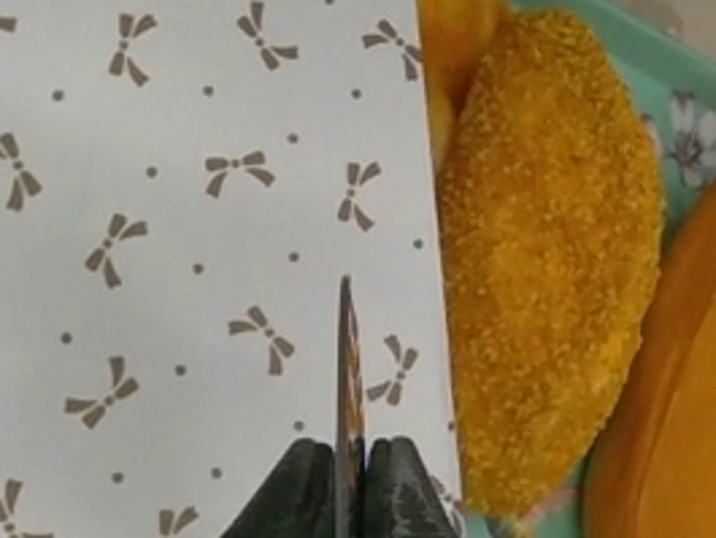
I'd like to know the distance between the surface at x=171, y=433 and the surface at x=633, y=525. 21.5 cm
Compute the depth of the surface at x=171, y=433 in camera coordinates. 28.0 cm
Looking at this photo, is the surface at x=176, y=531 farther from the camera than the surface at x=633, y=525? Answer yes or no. no
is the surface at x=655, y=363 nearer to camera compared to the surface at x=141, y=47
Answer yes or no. no
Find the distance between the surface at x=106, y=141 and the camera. 28.2 cm
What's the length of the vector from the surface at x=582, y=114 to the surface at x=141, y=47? 14.7 cm
